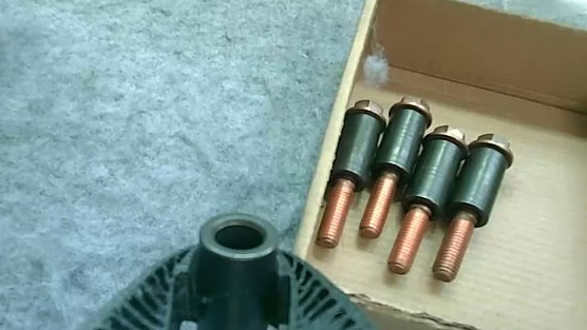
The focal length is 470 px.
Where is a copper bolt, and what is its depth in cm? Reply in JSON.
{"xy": [416, 219], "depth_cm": 20.1}
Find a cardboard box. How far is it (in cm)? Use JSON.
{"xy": [494, 72], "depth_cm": 24.8}
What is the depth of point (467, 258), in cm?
20.5
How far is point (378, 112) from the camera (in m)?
0.222
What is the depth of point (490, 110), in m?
0.251
